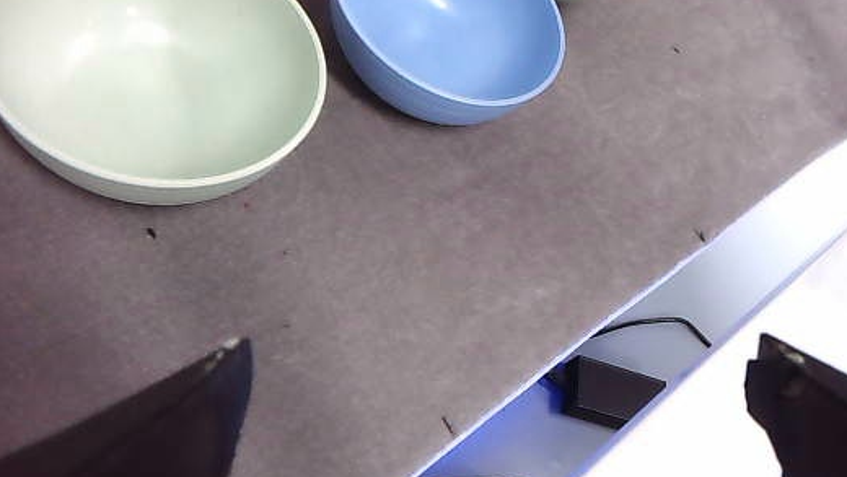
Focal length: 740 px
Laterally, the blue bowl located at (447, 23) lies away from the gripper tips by 0.04 m to the left.
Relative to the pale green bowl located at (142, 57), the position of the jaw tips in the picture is lower.
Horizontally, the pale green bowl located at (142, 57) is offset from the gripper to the left.
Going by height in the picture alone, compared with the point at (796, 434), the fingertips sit higher.
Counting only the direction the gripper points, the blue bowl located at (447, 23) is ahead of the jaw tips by 0.36 m.
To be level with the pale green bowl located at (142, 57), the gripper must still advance 0.25 m.
